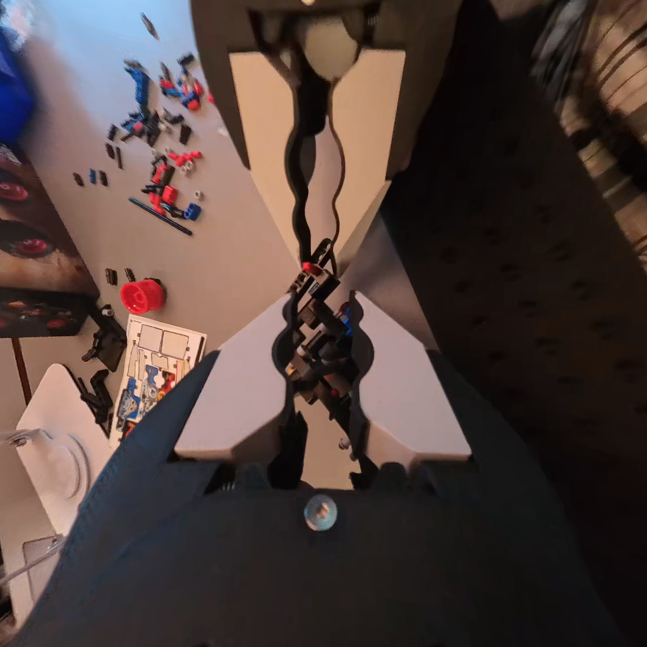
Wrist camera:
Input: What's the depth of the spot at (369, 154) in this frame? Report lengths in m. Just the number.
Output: 0.113
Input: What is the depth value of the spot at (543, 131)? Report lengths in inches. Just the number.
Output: 5.6
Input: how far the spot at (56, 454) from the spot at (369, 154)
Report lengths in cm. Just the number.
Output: 45.9
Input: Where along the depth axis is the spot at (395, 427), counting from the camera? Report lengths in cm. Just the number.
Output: 6.8
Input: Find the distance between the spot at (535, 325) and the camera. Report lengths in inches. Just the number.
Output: 5.6
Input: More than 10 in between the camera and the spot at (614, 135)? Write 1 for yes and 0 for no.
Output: 0
